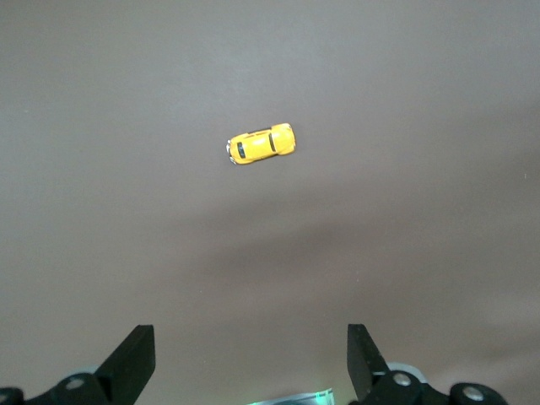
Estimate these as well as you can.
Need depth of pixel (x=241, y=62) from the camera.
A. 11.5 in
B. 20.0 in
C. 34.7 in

B.

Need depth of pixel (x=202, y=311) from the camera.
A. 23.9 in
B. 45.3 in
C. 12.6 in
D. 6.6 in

A.

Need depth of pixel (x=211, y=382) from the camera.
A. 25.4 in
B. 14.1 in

A.

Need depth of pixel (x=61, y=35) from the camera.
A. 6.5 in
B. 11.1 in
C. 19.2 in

C.

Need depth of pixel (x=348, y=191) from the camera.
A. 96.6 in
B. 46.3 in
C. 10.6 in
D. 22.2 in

D.

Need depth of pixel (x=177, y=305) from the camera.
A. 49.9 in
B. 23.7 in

B.

